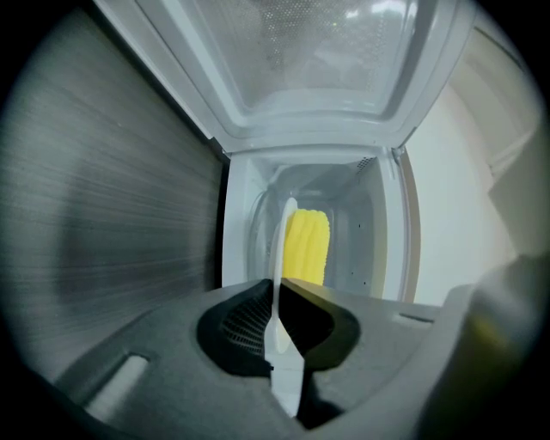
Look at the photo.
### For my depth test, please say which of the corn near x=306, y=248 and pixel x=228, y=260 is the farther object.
pixel x=228, y=260

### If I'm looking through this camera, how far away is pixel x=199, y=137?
12.6 cm

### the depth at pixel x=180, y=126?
9.7 cm

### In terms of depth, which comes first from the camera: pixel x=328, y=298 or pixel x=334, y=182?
pixel x=328, y=298

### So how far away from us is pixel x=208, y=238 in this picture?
15.1 cm

